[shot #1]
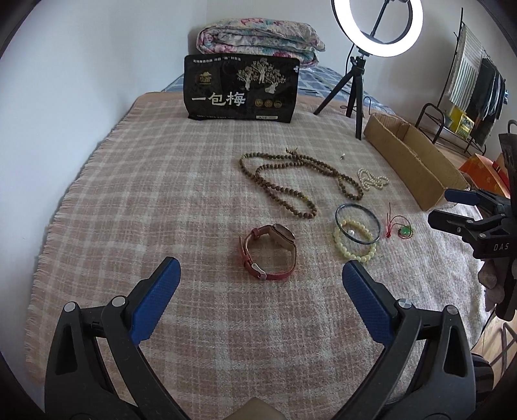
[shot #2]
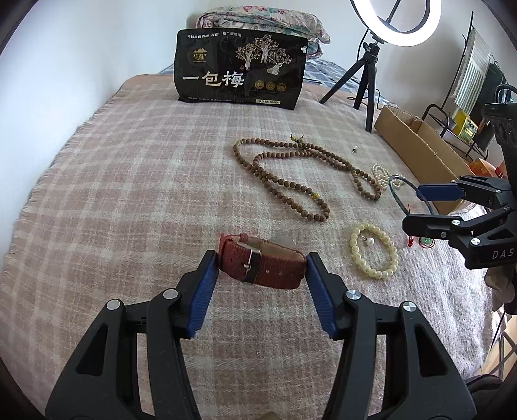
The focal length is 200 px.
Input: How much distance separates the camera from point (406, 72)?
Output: 47.1 inches
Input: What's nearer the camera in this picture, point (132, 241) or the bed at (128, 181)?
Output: point (132, 241)
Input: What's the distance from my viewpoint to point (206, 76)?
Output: 11.4 inches
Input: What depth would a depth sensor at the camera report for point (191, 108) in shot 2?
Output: 12.0 inches
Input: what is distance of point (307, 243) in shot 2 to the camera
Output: 6.8 inches
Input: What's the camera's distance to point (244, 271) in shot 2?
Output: 4.2 inches
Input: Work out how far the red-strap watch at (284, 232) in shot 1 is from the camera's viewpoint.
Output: 8.1 inches
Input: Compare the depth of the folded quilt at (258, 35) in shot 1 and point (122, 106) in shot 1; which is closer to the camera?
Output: point (122, 106) in shot 1
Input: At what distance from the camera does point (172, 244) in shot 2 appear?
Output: 6.1 inches
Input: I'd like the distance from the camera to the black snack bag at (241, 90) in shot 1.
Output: 14.2 inches
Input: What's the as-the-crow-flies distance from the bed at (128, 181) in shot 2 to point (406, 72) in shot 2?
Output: 90.3 inches
